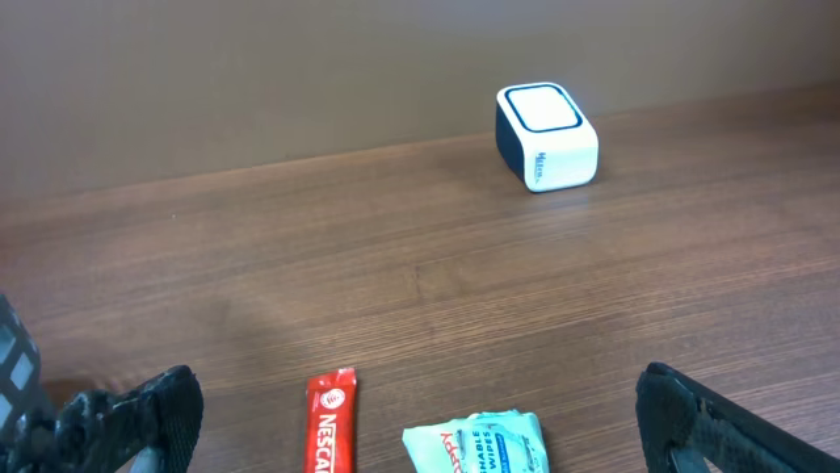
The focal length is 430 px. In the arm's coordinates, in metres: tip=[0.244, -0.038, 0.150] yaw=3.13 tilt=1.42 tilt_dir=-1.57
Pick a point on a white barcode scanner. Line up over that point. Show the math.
White barcode scanner: pixel (546, 138)
Where the gripper would land: below the image
Gap right in the image ≈ 0.128 m
Gap up in the image ≈ 0.378 m
Image right, in the arm's axes = (cos(yaw), sin(yaw)) = (cos(3.13), sin(3.13)) = (-1.000, 0.012)
Image up, in the arm's axes = (-sin(yaw), cos(yaw)) = (-0.012, -1.000)
Move = gap right × image right + gap up × image up = 0.128 × (-1.000, 0.012) + 0.378 × (-0.012, -1.000) = (-0.133, -0.376) m
New position = tip + move = (0.244, -0.038) + (-0.133, -0.376) = (0.111, -0.414) m
Length of the move = √((-0.133)² + (-0.376)²) = 0.399 m
Already lined up (within 0.02 m)? 0.399 ≥ 0.02, so no
